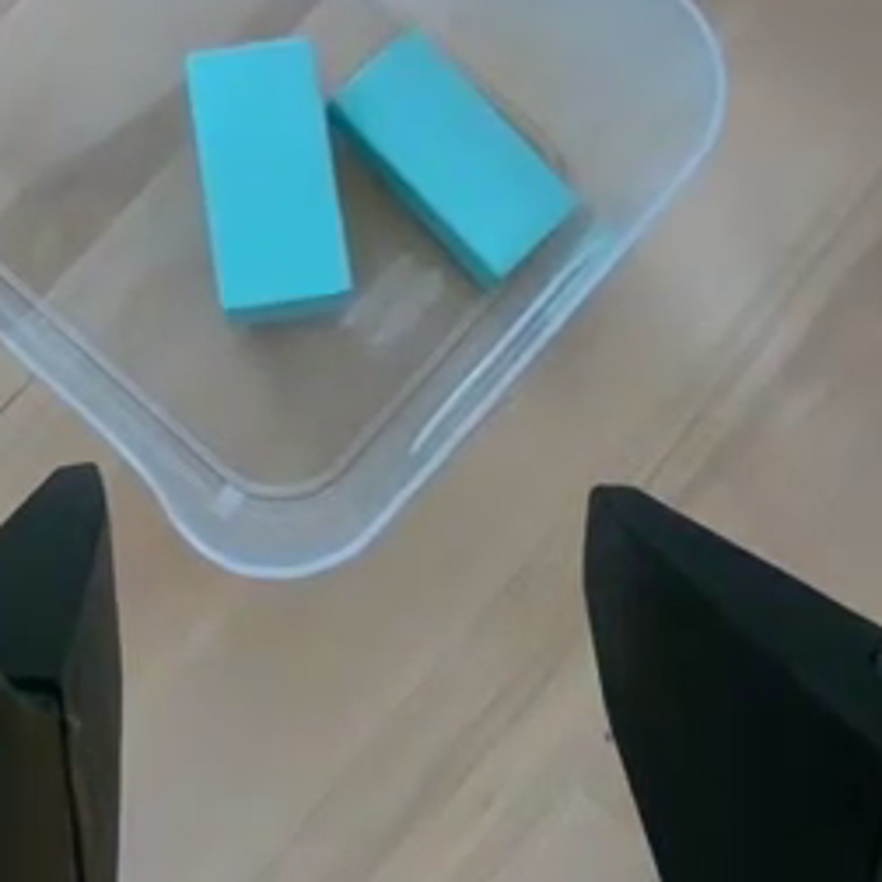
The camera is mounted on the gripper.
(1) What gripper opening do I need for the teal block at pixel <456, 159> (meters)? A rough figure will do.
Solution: Approx. 0.03 m.
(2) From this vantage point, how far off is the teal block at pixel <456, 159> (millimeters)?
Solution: Approx. 275 mm.
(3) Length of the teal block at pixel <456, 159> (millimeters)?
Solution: Approx. 60 mm.
